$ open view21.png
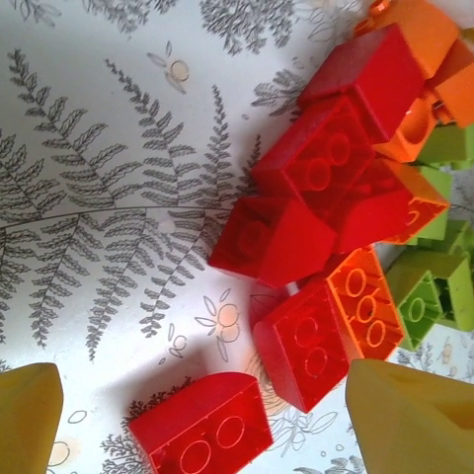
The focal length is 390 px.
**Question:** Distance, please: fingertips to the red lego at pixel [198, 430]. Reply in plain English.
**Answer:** The separation between the fingertips and the red lego at pixel [198, 430] measures 5.5 cm.

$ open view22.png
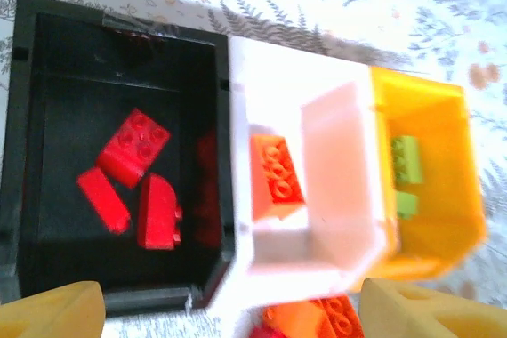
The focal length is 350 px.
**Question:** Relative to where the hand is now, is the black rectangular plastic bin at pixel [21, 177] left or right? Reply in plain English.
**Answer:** Compared with the jaws, the black rectangular plastic bin at pixel [21, 177] is off to the left.

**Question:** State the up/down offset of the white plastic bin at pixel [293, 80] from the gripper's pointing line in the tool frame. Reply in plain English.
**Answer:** To bring the jaws onto the white plastic bin at pixel [293, 80] vertically in the wrist view, the gripper should travel 1.5 cm up.

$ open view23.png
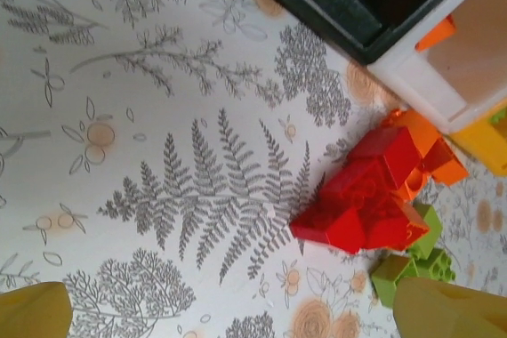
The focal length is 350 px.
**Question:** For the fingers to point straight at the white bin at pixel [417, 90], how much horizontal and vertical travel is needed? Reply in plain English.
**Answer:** Getting the TCP in line with the white bin at pixel [417, 90] takes 14.3 cm right and 1.1 cm up.

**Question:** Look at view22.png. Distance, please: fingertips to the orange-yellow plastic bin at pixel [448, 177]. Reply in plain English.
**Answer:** Distance from the claw tips to the orange-yellow plastic bin at pixel [448, 177] is estimated at 30.8 cm.

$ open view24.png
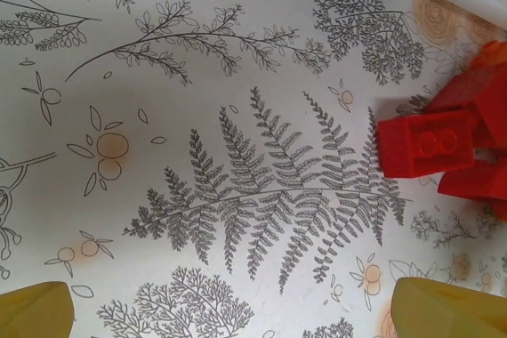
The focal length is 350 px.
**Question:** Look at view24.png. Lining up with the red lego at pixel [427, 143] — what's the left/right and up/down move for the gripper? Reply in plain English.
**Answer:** To face the red lego at pixel [427, 143] head-on, the hand should translate 10.5 cm right and 0.4 cm up.

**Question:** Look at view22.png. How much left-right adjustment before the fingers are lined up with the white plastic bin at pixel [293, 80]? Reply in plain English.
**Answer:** The arm's lateral step to align the jaws with the white plastic bin at pixel [293, 80] is 5.2 cm right.

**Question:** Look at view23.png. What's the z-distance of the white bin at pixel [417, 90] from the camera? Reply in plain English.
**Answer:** Seen from the camera, the white bin at pixel [417, 90] lies at a depth of 26.0 cm.

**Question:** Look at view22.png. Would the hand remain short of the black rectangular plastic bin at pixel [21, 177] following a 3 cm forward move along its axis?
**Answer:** yes

